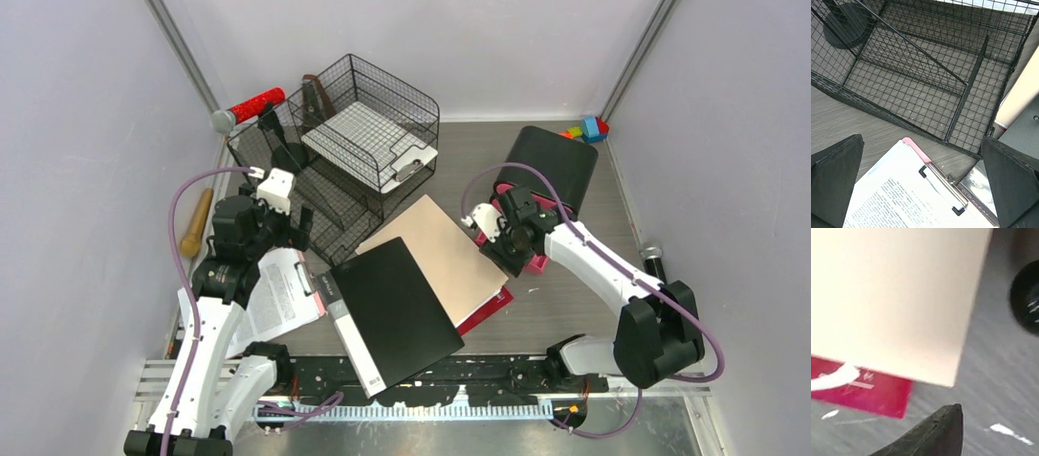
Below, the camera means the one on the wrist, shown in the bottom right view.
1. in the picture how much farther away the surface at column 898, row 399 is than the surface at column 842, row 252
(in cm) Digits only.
5.1
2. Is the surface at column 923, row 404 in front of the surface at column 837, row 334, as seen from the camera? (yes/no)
No
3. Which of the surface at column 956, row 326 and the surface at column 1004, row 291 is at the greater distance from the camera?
surface at column 1004, row 291
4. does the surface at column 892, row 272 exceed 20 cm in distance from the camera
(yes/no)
No
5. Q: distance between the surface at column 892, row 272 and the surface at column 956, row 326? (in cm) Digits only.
2.8
